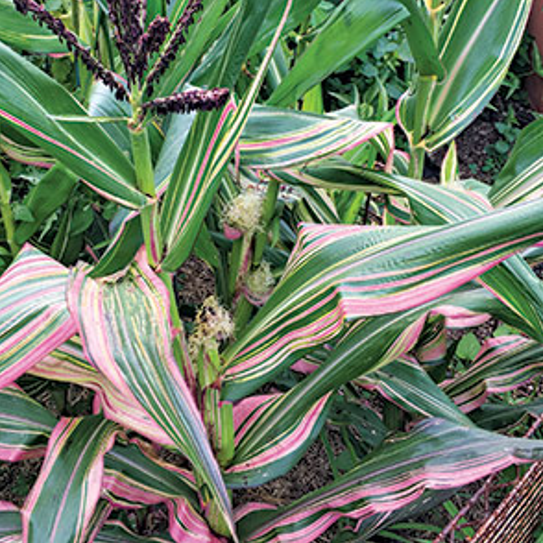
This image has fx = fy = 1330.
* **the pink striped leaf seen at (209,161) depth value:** 43in
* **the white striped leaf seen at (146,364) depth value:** 41in
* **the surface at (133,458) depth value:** 51in
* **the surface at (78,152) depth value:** 42in
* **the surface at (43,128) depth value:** 41in
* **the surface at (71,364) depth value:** 49in
